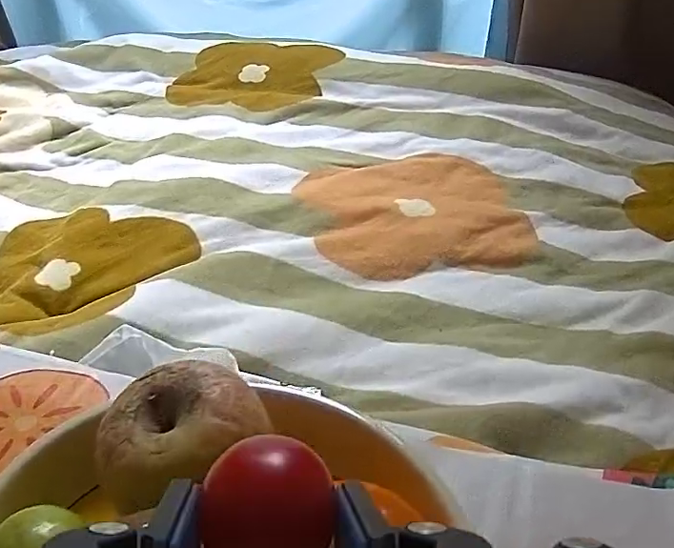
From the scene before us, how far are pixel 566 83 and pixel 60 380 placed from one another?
3.394ft

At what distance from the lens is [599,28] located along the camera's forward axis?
1262 millimetres

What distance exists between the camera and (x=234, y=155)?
3.096ft

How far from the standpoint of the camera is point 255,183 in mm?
879

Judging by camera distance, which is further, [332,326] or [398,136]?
[398,136]

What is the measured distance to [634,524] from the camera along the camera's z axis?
289 mm

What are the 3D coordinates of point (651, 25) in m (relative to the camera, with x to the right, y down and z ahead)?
(0.623, -0.492, 1.240)

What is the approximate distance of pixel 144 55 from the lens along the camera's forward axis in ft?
4.03

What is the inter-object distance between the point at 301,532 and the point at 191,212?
2.381ft

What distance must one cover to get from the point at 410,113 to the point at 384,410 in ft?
1.87

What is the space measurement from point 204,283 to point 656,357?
0.45 metres

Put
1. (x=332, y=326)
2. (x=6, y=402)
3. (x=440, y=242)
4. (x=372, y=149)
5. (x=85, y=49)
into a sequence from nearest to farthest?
(x=6, y=402)
(x=332, y=326)
(x=440, y=242)
(x=372, y=149)
(x=85, y=49)

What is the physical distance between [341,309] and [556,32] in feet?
2.93

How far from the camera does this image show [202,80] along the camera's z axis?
45.47 inches

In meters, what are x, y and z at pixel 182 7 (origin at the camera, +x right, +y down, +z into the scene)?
(-0.343, -0.623, 1.539)

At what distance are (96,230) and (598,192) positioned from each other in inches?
24.88

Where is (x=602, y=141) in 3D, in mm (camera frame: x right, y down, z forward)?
(398, -201, 1003)

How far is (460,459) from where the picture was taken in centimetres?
32.4

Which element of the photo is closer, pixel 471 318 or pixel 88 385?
pixel 88 385

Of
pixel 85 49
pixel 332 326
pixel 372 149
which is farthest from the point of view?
pixel 85 49

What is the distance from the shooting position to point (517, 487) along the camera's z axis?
1.025 feet

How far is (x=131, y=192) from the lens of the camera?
867 millimetres

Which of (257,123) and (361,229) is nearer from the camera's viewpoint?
(361,229)
